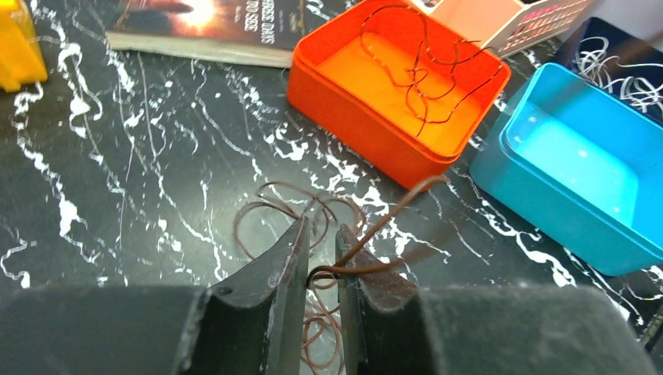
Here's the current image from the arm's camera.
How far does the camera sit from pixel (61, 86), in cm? approx. 30.8 centimetres
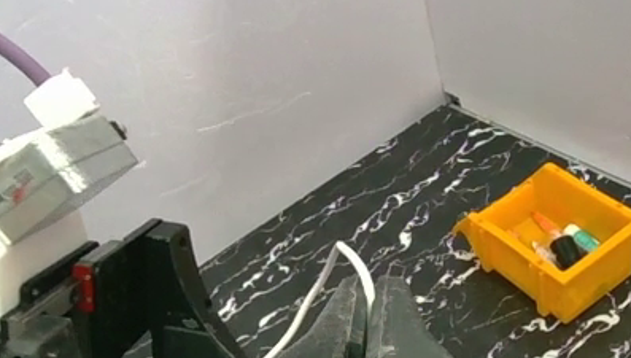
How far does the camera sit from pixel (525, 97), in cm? approx. 91.5 centimetres
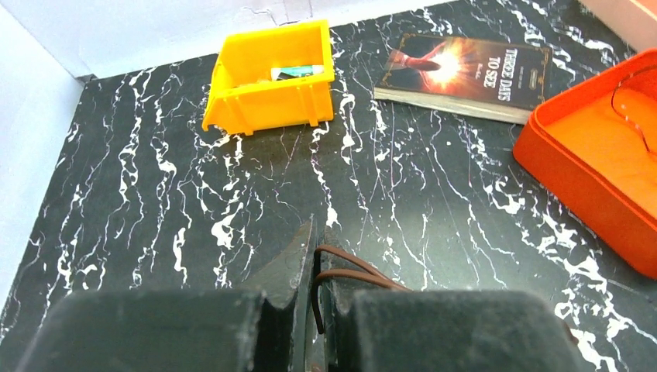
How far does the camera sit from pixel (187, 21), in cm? approx. 55.1 centimetres
